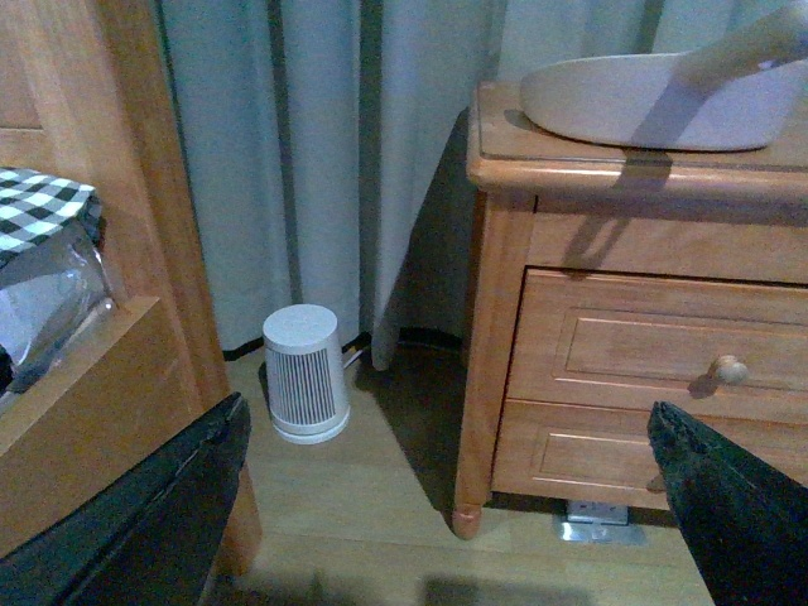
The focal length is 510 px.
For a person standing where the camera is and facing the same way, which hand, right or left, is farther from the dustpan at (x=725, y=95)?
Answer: left
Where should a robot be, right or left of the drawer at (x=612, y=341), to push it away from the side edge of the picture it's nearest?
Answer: right
